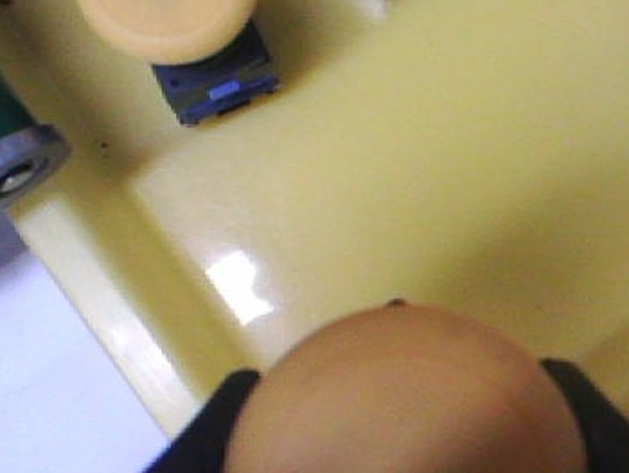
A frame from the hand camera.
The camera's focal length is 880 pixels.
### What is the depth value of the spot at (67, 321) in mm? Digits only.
258

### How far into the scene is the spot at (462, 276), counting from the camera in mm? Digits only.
255

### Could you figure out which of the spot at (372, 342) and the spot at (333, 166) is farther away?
spot at (333, 166)

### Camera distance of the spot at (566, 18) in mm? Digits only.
261

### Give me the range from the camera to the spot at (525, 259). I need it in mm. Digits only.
255

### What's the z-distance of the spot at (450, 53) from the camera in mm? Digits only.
260

